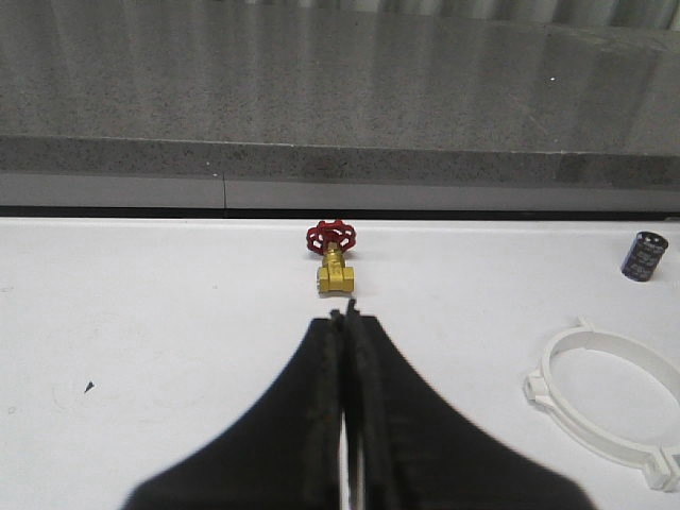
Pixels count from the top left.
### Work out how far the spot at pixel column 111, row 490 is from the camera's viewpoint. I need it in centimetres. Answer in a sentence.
From the lens, the spot at pixel column 111, row 490 is about 33.6 cm away.

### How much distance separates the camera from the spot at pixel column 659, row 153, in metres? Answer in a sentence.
From the lens, the spot at pixel column 659, row 153 is about 0.601 m away.

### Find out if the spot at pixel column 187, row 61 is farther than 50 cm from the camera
yes

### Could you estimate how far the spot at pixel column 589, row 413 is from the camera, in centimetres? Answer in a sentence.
Seen from the camera, the spot at pixel column 589, row 413 lies at a depth of 40.8 cm.

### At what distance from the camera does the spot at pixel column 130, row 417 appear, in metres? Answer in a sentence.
The spot at pixel column 130, row 417 is at a depth of 0.381 m.

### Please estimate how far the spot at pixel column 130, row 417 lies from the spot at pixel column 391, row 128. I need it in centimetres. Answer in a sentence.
The distance from the spot at pixel column 130, row 417 to the spot at pixel column 391, row 128 is 39.8 cm.

